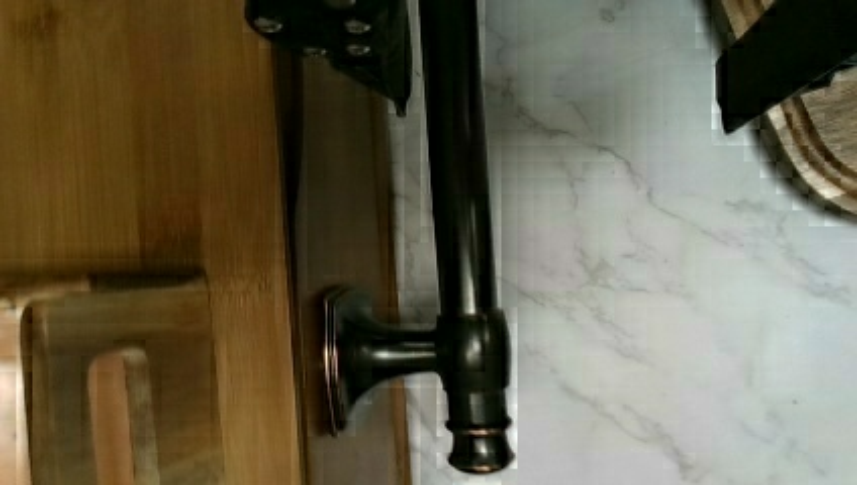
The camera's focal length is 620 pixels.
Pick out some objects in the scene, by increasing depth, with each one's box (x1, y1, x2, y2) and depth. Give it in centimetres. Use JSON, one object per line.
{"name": "wooden board", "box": [0, 0, 303, 485], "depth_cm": 20.0}
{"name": "dark bronze bar handle", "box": [247, 0, 513, 473], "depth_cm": 22.2}
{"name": "small wooden tray", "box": [716, 0, 857, 214], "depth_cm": 26.1}

